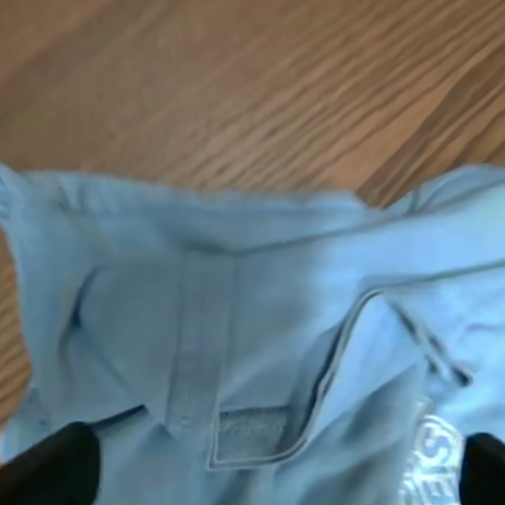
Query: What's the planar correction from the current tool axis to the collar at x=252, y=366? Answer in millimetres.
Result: The sideways and vertical offset from the gripper's axis to the collar at x=252, y=366 is 10 mm to the left and 27 mm down.
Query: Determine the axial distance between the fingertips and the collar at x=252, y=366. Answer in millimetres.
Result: The along-axis distance from the fingertips to the collar at x=252, y=366 works out to 62 mm.
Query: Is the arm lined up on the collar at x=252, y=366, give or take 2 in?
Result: Yes.
